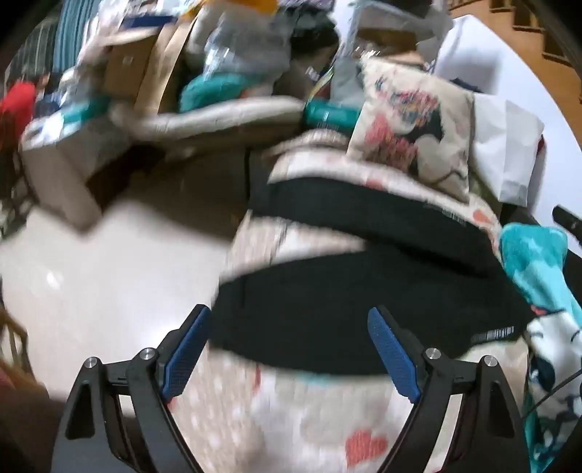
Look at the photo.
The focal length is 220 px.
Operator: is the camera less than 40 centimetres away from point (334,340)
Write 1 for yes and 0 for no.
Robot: 1
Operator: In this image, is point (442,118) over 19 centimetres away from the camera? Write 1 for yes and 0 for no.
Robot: 1
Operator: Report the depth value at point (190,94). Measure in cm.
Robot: Somewhere near 49.4 centimetres.
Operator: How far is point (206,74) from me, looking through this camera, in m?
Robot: I'd say 0.470 metres.
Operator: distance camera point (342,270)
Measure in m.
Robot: The camera is 0.275 metres from point (342,270).
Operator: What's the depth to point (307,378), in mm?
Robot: Its depth is about 186 millimetres.
